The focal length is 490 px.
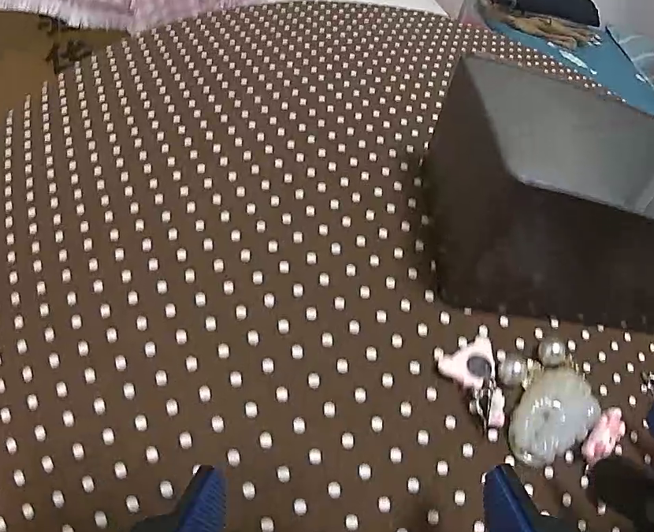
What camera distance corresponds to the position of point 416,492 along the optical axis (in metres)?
0.142

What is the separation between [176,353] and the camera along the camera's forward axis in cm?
16.3

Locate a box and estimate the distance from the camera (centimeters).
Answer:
(592,229), 15.2 centimeters

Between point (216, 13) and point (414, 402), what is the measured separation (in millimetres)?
345

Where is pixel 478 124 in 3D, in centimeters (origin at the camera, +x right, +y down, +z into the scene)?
(5.5, -5.4, 16.9)

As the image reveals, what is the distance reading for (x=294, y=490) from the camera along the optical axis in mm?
138

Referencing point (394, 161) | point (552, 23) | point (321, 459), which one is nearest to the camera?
point (321, 459)

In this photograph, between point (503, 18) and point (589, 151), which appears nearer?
point (589, 151)

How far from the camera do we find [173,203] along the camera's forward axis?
0.685ft

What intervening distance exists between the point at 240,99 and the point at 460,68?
130 millimetres

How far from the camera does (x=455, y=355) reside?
0.171 meters

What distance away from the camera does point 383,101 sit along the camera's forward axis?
0.290 m

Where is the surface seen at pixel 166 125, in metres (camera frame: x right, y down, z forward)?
(-0.086, -0.078, 0.246)

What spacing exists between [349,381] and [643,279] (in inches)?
5.00

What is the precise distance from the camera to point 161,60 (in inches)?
11.63

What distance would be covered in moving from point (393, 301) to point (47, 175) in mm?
180

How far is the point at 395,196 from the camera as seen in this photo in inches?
9.07

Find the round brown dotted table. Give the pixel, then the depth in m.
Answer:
[198, 262], 0.190 m

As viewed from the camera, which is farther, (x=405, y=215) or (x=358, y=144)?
(x=358, y=144)
